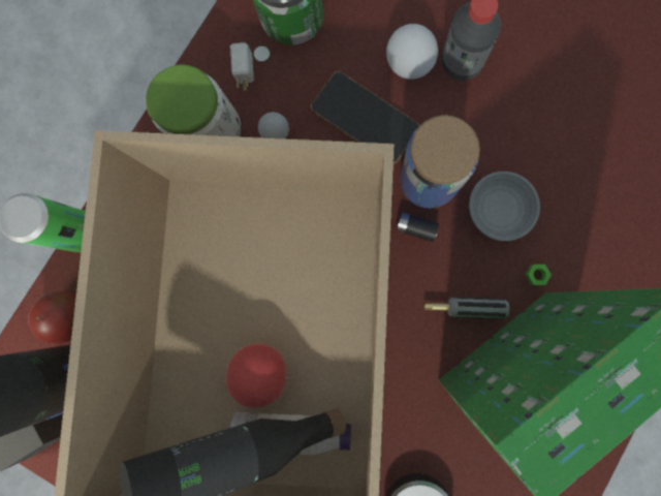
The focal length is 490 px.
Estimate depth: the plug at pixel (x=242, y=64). 0.651 m
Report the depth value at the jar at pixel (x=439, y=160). 0.510 m
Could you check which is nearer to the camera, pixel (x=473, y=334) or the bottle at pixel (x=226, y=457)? the bottle at pixel (x=226, y=457)
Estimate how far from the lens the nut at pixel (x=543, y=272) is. 0.616 m
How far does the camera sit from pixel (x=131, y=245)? 0.577 m
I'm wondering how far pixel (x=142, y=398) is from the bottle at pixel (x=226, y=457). 0.192 m
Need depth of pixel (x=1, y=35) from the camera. 1.502 m
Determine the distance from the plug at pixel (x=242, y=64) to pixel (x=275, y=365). 0.388 m
